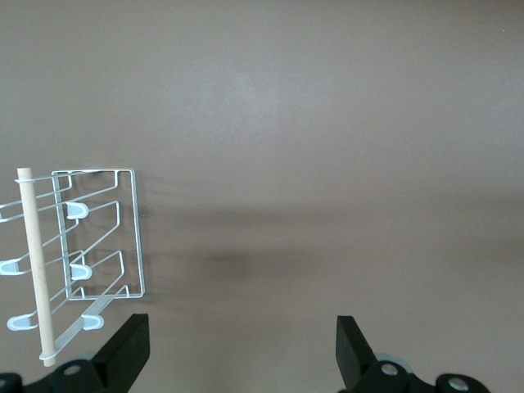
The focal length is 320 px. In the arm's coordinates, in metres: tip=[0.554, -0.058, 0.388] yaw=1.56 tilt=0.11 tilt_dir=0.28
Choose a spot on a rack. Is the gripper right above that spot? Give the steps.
Rack: at (86, 196)
Spot straight below the gripper: (250, 195)
Gap right in the image ≈ -0.257 m
Gap up in the image ≈ 0.008 m
Image right, in the arm's axes = (cos(yaw), sin(yaw)) = (cos(1.56), sin(1.56)) = (0.011, 1.000)
Image up, in the arm's axes = (-sin(yaw), cos(yaw)) = (-1.000, 0.011)
Move = gap right × image right + gap up × image up = -0.257 × (0.011, 1.000) + 0.008 × (-1.000, 0.011) = (-0.011, -0.257) m
Goal = tip + move = (0.554, -0.058) + (-0.011, -0.257) = (0.543, -0.315) m
Length of the move = √((-0.011)² + (-0.257)²) = 0.257 m
Lined up (within 0.02 m)? 0.257 ≥ 0.02, so no
